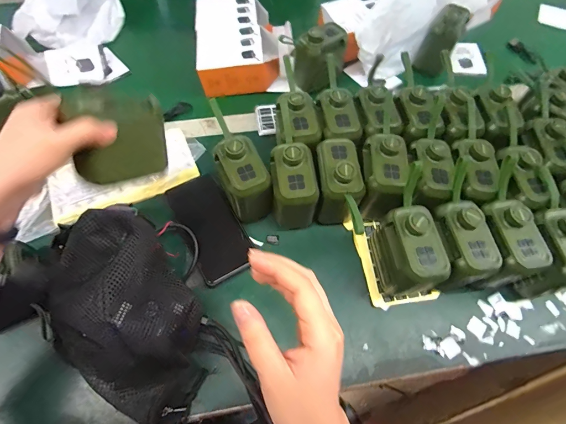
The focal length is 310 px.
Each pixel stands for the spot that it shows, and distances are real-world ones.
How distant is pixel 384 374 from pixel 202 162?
1.268 feet

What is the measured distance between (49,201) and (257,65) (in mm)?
387

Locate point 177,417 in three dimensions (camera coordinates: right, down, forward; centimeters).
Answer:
(-11.5, 22.4, 33.8)

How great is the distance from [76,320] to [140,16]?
2.390 ft

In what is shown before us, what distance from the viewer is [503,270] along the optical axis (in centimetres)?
35.0

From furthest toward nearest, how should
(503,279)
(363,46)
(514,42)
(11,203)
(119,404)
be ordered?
(514,42)
(363,46)
(503,279)
(119,404)
(11,203)

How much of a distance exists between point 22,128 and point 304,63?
0.40 metres

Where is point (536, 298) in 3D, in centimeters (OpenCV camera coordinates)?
(33.5, 11.5, 40.9)

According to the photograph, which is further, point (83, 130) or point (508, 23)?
point (508, 23)

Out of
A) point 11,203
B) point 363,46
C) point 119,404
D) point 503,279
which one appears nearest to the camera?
point 11,203

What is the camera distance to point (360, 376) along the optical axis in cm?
36.3

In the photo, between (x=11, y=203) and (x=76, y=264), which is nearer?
(x=11, y=203)

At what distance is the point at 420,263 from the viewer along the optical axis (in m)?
0.33

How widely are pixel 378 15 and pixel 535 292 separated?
0.48m

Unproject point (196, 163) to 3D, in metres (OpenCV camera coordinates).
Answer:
(-0.137, -0.077, 0.490)

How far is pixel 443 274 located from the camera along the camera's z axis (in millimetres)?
322

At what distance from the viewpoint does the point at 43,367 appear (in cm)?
35.4

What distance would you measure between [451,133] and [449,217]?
0.14m

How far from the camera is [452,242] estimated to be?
0.35 meters

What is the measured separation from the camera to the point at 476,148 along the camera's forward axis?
392 millimetres

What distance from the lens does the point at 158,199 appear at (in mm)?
458

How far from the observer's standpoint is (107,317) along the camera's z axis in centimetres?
33.9

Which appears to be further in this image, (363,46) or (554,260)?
(363,46)
